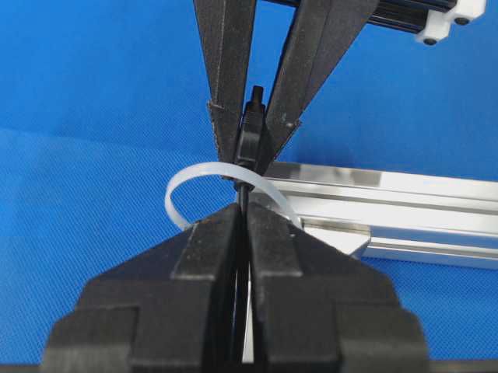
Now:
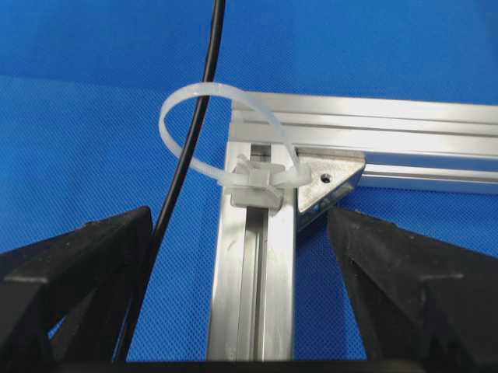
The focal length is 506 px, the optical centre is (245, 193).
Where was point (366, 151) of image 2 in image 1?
[371, 225]
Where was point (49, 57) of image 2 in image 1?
[58, 113]
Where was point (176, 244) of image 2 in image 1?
hidden
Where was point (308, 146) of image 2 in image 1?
[314, 217]
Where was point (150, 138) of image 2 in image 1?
[155, 199]
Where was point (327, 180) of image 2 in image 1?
hidden
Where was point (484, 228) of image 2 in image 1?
[491, 304]
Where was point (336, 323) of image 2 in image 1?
out of view
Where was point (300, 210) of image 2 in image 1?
hidden
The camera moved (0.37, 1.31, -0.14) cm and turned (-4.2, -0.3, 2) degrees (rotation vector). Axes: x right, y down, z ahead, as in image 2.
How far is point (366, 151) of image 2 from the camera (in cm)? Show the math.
Match in image 1: (371, 225)
Lens distortion: small
Corrected for the turn = (371, 225) rotated by (4.2, 0.3, -2) degrees = (374, 183)
Disparity in y = 183 − 151 = 32 px
Pixels from centre = 183 − 193 = -10 px
Depth = (focal length × move down − pixels from centre × move ahead) / disparity = (506 × 1.31 − (-10) × (-0.14)) / 32 = (662.86 − 1.4) / 32 = 661.46 / 32 = 20.7 cm
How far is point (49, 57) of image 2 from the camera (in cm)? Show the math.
Match in image 1: (58, 113)
Lens distortion: small
Corrected for the turn = (58, 113) rotated by (4.2, 0.3, -2) degrees = (55, 81)
Disparity in y = 81 − 57 = 24 px
Pixels from centre = 81 − 193 = -112 px
Depth = (focal length × move down − pixels from centre × move ahead) / disparity = (506 × 1.31 − (-112) × (-0.14)) / 24 = (662.86 − 15.68) / 24 = 647.18 / 24 = 27.0 cm
